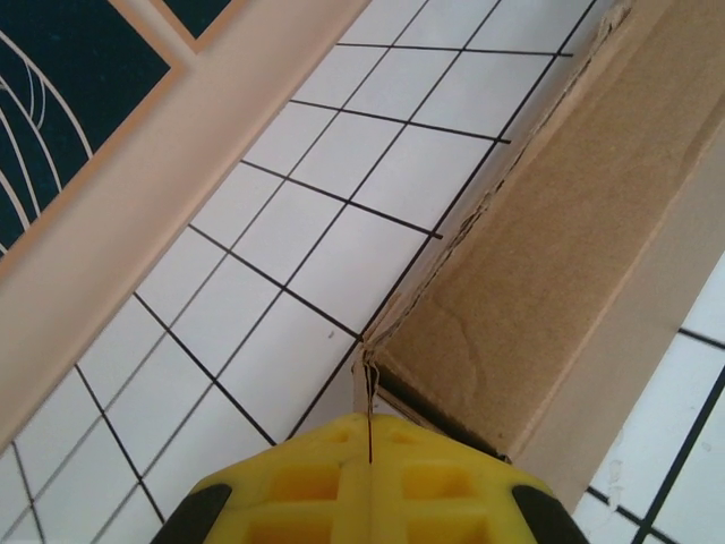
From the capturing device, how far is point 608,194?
13.1cm

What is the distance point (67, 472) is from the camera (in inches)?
16.43

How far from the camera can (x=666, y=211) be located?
13.0 cm

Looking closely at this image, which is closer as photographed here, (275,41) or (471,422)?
(471,422)

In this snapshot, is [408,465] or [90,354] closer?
[408,465]

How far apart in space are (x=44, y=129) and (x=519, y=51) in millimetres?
464

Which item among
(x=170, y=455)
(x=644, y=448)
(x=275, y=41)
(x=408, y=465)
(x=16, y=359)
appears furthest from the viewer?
(x=275, y=41)

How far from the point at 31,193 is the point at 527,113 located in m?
0.48

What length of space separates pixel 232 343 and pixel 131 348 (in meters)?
0.14

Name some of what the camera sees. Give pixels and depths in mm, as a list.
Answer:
- side wall (125,215): 515 mm
- paper box (544,238): 124 mm

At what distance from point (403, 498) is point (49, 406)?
554 millimetres

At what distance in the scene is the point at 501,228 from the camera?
12.6 centimetres

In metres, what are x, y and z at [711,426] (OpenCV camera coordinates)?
(0.172, 0.074, 0.216)

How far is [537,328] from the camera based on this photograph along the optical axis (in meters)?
0.11

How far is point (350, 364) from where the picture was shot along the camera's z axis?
1.088ft

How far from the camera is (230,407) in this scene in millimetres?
364

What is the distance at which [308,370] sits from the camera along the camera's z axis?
346mm

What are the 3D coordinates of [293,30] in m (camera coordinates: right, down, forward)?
(-0.085, -0.313, 0.571)
